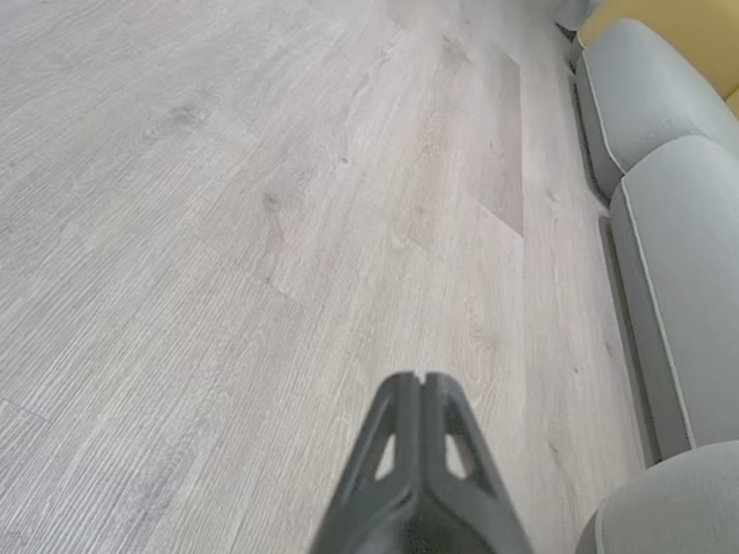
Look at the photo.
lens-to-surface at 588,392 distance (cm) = 116
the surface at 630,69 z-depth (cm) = 220
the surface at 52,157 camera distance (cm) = 80
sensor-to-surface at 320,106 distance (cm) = 127
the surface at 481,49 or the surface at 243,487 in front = surface at 243,487
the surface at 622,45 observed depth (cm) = 241
